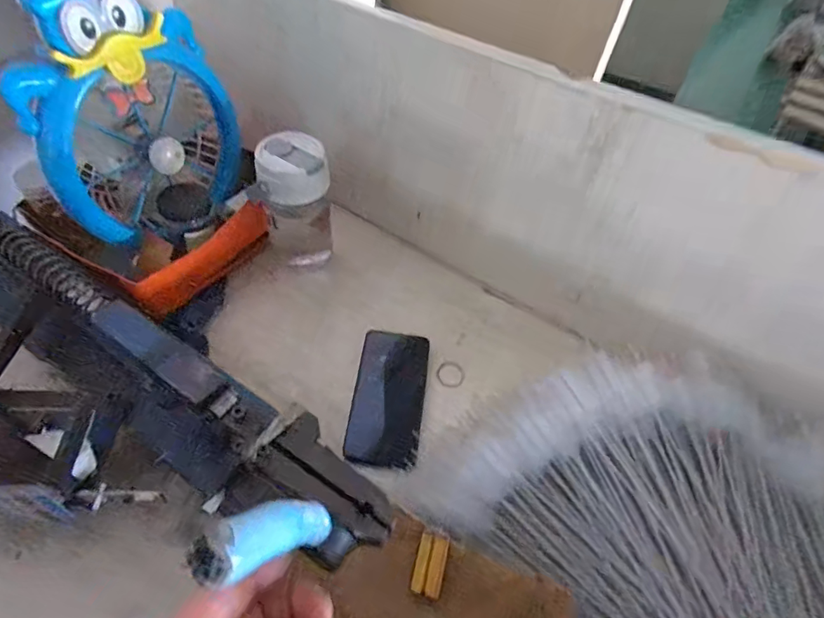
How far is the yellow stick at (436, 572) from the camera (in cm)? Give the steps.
Opposite edges: (443, 537), (431, 600)
True span ≈ 5.2 cm
Apparent span = √((443 - 431)² + (600 - 537)²) = 64 px
Focal length ≈ 490 px
Depth = focal length · true span / apparent span = 490 · 5.2 / 64 = 39.8 cm
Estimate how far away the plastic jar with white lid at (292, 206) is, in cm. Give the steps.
Opposite edges: (289, 130), (294, 266)
True span ≈ 16.7 cm
Apparent span = √((294 - 289)² + (266 - 130)²) = 136 px
Depth = focal length · true span / apparent span = 490 · 16.7 / 136 = 60.2 cm
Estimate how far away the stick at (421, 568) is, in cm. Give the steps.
Opposite edges: (427, 532), (415, 594)
True span ≈ 5.3 cm
Apparent span = √((427 - 415)² + (594 - 532)²) = 63 px
Depth = focal length · true span / apparent span = 490 · 5.3 / 63 = 41.2 cm
